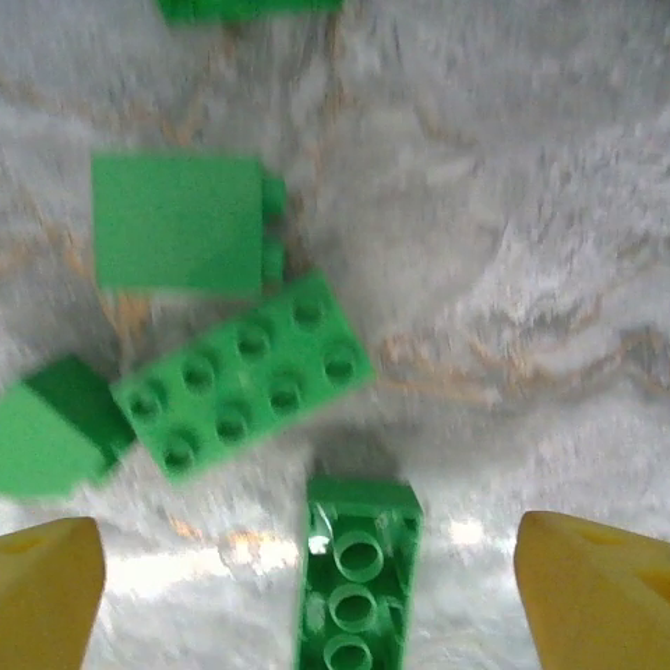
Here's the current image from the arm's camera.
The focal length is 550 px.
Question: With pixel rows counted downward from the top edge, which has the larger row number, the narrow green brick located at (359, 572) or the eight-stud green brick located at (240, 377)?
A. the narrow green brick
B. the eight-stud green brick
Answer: A

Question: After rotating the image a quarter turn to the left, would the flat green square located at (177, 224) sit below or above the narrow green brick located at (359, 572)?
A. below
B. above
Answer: A

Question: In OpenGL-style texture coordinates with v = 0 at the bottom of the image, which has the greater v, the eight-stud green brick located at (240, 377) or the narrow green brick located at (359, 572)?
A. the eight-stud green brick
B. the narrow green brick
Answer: A

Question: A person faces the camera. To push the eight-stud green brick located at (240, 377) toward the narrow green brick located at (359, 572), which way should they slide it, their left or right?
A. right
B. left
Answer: B

